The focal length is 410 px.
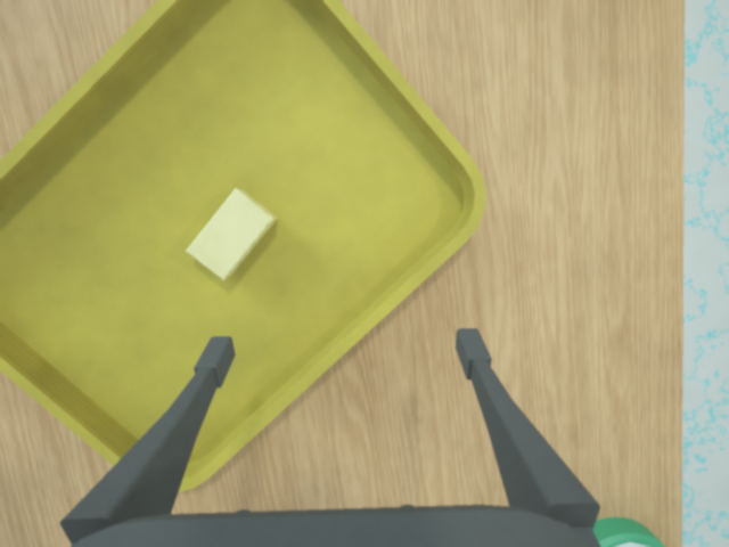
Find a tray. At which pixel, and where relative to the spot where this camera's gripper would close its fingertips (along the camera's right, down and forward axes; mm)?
(163,176), offset (-122, -93, 91)

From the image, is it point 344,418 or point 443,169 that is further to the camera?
point 344,418

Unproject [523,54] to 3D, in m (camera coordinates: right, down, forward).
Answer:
(0.106, -0.146, 0.274)

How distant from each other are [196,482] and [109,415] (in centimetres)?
7.9

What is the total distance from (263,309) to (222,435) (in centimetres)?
9.9

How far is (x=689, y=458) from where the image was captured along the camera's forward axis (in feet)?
4.288

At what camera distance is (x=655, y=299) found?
307 millimetres

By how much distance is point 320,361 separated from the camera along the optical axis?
0.888 feet

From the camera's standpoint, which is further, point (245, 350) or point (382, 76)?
point (245, 350)

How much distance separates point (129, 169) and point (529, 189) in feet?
0.879

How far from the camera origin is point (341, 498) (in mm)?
315

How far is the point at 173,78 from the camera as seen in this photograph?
10.25 inches

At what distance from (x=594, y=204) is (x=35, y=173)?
37.3 cm

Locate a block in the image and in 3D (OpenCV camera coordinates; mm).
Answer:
(231,234), at (-83, -24, 258)

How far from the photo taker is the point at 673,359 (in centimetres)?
31.5

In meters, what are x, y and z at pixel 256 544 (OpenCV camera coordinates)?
(-0.019, 0.049, 0.074)

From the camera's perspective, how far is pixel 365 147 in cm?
27.4

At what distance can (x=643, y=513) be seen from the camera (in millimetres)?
334
